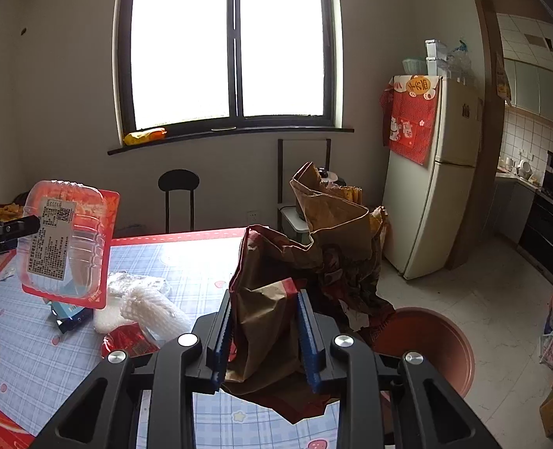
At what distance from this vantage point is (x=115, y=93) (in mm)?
1006

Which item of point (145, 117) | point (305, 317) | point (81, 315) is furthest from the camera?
point (145, 117)

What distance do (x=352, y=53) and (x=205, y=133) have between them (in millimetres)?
1124

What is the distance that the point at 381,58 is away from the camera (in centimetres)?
129.7

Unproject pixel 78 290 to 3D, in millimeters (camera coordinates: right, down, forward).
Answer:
(-195, 64, 171)

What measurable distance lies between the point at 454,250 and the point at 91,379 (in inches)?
82.51

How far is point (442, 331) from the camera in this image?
40.4cm

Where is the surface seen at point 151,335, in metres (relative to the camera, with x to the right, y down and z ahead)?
(-0.193, 0.172, 0.308)

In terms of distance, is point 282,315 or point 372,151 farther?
point 372,151

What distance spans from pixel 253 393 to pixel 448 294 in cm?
184.0

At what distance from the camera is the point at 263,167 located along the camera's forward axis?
148.1cm

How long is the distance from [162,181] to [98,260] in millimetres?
1108

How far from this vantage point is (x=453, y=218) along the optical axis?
1340mm

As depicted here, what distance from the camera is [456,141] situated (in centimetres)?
105.2

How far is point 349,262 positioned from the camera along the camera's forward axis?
13.6 centimetres

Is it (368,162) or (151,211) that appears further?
(368,162)

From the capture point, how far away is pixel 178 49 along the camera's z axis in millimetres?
1094

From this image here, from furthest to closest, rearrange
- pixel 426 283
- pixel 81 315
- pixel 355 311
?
1. pixel 426 283
2. pixel 81 315
3. pixel 355 311

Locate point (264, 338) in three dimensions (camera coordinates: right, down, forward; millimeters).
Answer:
(-5, 48, 93)

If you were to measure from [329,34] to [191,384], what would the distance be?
1.905m

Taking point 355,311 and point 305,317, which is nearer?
point 305,317

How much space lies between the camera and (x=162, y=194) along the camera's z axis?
1350 millimetres

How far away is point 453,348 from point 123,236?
169.5 cm
